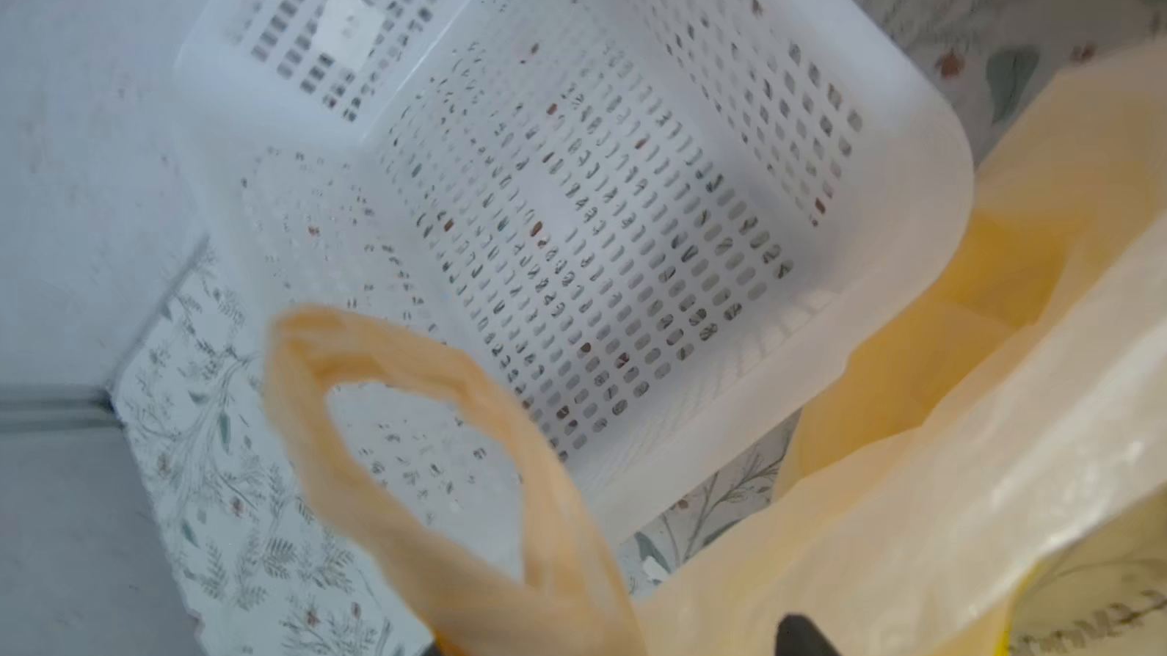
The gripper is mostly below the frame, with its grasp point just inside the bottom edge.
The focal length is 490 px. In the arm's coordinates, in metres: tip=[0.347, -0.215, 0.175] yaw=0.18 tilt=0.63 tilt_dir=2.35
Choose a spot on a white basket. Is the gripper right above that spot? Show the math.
White basket: at (581, 156)
Going straight down, the gripper lands at: (766, 480)
Gap right in the image ~ -0.102 m
Gap up in the image ~ 0.170 m
Image right, in the arm's axes = (cos(yaw), sin(yaw)) = (cos(0.18), sin(0.18)) = (0.984, 0.179)
Image up, in the arm's axes = (-sin(yaw), cos(yaw)) = (-0.179, 0.984)
Move = gap right * image right + gap up * image up = -0.102 * (0.984, 0.179) + 0.170 * (-0.179, 0.984) = (-0.131, 0.149) m
New position = tip + move = (0.347, -0.215) + (-0.131, 0.149) = (0.216, -0.066) m
Distance to move = sqrt((-0.131)**2 + 0.149**2) = 0.198 m
Lined up (within 0.02 m)? 0.198 >= 0.02, so no
